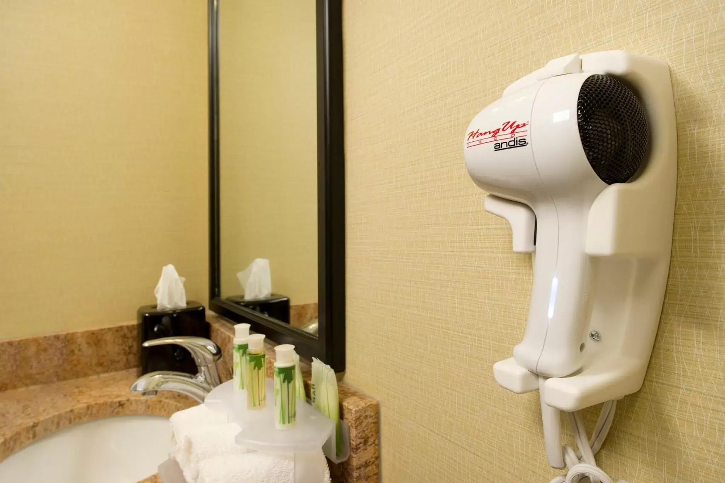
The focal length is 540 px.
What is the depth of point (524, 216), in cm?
37.7
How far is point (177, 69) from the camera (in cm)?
110.3
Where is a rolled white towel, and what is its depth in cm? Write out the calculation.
Position in the image: (251, 469)
Edges: (199, 470), (327, 467)
Apparent size = √((327 - 199)² + (470 - 467)²) = 128 px
Real size ≈ 13.2 cm
Distance from the camera = focal length · real size / apparent size = 540 · 13.2 / 128 = 55.7 cm
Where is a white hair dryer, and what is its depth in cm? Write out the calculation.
Position in the image: (585, 216)
Edges: (582, 56), (585, 404)
Apparent size = √((585 - 582)² + (404 - 56)²) = 348 px
Real size ≈ 22.3 cm
Distance from the camera = focal length · real size / apparent size = 540 · 22.3 / 348 = 34.6 cm
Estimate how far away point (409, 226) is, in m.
0.557
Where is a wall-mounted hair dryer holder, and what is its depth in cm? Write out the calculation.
Position in the image: (613, 245)
Edges: (590, 404), (639, 56)
Apparent size = √((639 - 590)² + (404 - 56)²) = 351 px
Real size ≈ 22.7 cm
Distance from the camera = focal length · real size / apparent size = 540 · 22.7 / 351 = 34.9 cm
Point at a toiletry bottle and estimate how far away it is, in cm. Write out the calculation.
Position in the image: (285, 388)
Edges: (284, 344), (285, 428)
Apparent size = √((285 - 284)² + (428 - 344)²) = 84 px
Real size ≈ 9.3 cm
Distance from the camera = focal length · real size / apparent size = 540 · 9.3 / 84 = 59.8 cm
